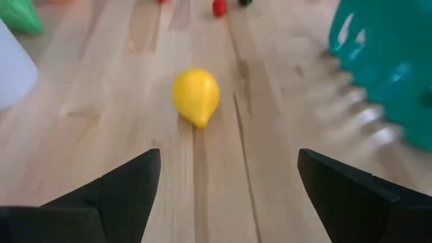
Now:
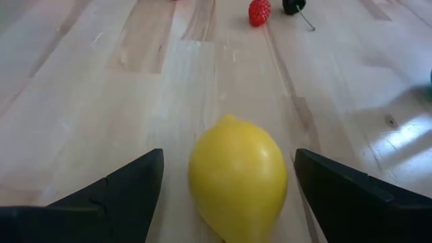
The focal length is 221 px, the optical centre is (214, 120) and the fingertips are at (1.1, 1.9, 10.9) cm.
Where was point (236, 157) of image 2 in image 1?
[193, 87]
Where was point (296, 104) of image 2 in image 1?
[239, 64]
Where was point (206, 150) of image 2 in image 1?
[180, 83]
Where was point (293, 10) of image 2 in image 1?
[245, 2]
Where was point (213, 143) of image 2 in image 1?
[181, 82]
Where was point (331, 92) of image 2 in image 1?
[263, 55]
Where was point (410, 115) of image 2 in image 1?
[313, 65]
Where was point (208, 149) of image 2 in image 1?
[180, 84]
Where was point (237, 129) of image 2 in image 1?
[195, 72]
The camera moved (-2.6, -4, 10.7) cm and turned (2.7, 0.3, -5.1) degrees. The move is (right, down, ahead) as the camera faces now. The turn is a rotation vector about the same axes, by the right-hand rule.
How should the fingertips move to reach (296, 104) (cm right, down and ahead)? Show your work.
Same point in image 1: (239, 64)
Lens distortion: small
With the camera's turn undone = (239, 64) rotated by (-2.7, -0.3, 5.1) degrees = (242, 77)
Shift in x = 242 - 296 = -54 px
Pixels from centre = 242 - 214 = 28 px
Depth = (focal length * move right - pixels from centre * move ahead) / shift = (221 * (-2.6) - 28 * 10.7) / (-54) = (-574.6 - 299.6) / (-54) = -874.2 / (-54) = 16.2 cm
Right of the camera = (x - centre x) * depth / focal length = (296 - 214) * 16.2 / 221 = 6.0 cm
Down from the camera = (y - centre y) * depth / focal length = (104 - 120) * 16.2 / 221 = -1.2 cm
From the fingertips = (right, down, depth) - fingertips = (6.0, -1.2, 16.2) - (1.1, 1.9, 10.9) = (4.9, -3.1, 5.3) cm
Would the fingertips close on that exact spot? no
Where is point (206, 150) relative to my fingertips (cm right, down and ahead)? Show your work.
Same point in image 1: (180, 83)
Lens distortion: small
With the camera's turn undone = (180, 83) rotated by (-2.7, -0.3, 5.1) degrees = (182, 91)
Shift in y = 91 - 150 = -59 px
Pixels from centre = 91 - 120 = -29 px
Depth = (focal length * move down - pixels from centre * move ahead) / shift = (221 * (-4) - (-29) * 10.7) / (-59) = (-884 - (-310.3)) / (-59) = -573.7 / (-59) = 9.7 cm
Right of the camera = (x - centre x) * depth / focal length = (206 - 214) * 9.7 / 221 = -0.4 cm
Down from the camera = (y - centre y) * depth / focal length = (150 - 120) * 9.7 / 221 = 1.3 cm
From the fingertips = (right, down, depth) - fingertips = (-0.4, 1.3, 9.7) - (1.1, 1.9, 10.9) = (-1.5, -0.6, -1.2) cm
Would the fingertips close on that exact spot? yes
